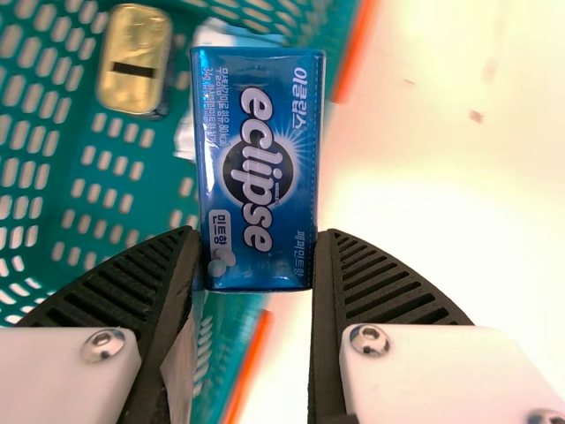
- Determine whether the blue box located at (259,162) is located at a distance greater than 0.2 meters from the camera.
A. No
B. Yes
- A
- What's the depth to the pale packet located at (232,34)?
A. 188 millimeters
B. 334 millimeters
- B
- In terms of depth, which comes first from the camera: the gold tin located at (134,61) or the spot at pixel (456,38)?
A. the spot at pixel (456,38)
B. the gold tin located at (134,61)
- A
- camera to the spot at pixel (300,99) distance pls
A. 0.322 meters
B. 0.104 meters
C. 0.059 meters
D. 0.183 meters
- B
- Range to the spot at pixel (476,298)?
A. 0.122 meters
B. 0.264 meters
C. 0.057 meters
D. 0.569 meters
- B
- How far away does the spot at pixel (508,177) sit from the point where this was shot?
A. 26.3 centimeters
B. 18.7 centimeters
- A
